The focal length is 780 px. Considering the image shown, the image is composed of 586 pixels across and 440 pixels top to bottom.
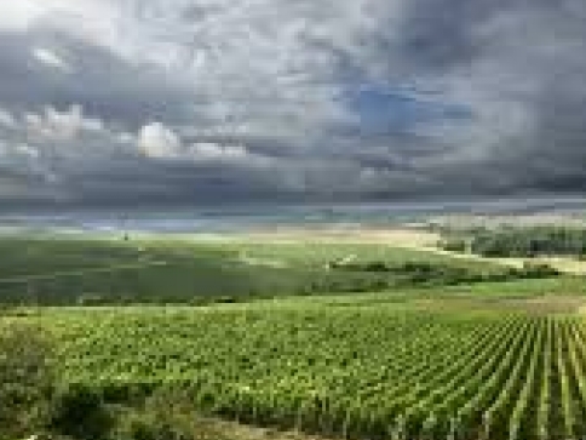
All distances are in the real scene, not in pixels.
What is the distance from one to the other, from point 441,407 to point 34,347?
24.8 meters

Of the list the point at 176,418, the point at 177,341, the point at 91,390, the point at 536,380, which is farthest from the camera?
the point at 177,341

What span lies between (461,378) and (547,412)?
39.6 feet

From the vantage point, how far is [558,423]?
48575 mm

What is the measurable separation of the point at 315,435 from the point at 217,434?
5.92 meters

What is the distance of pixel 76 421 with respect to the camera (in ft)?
140

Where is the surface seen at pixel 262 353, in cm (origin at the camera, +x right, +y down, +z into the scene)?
(-282, 1233, 7274)

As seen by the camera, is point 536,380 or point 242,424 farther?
point 536,380

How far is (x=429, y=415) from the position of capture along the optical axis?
47219 mm

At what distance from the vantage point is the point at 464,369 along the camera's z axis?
66914 millimetres

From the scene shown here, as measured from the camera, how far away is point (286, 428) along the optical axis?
49196 millimetres

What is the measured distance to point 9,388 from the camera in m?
42.0

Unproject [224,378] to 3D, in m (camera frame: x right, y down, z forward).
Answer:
(-5.13, 11.98, 59.62)

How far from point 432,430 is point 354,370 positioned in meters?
16.8

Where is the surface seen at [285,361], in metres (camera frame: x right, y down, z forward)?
(-0.65, 12.26, 67.92)

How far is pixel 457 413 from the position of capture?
161 ft

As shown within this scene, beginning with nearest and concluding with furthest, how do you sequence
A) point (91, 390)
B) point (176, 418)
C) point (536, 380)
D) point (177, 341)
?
point (176, 418) → point (91, 390) → point (536, 380) → point (177, 341)

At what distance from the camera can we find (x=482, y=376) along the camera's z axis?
210 feet

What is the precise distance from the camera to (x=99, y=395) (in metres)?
52.8

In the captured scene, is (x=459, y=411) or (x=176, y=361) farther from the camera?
(x=176, y=361)

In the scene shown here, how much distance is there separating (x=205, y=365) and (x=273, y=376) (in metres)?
8.29

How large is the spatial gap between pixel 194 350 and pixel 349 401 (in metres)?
26.0

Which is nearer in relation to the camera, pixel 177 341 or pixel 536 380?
pixel 536 380
